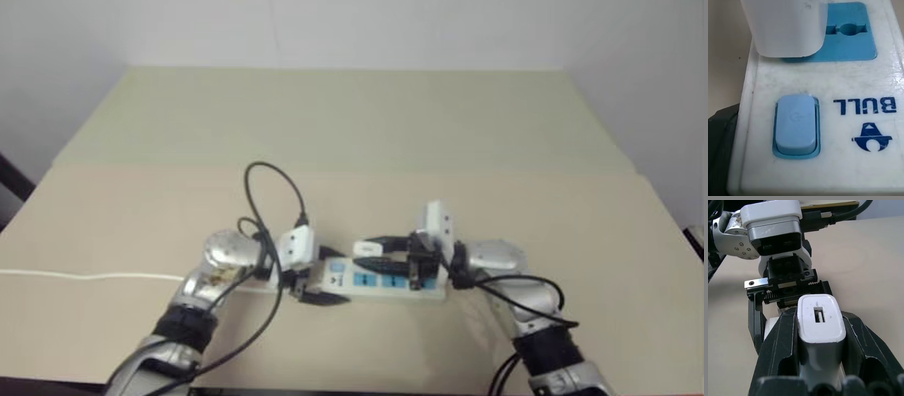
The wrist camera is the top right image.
1. Edge to edge, how wide is the blue button at (795, 126)?
0.5 inches
2. How far off is the power strip at (834, 115) from whoever took this picture?
[A] 3.1 inches
[B] 6.4 inches
A
3. Measure the power strip at (834, 115) to the blue button at (795, 126), straight line.
0.5 inches
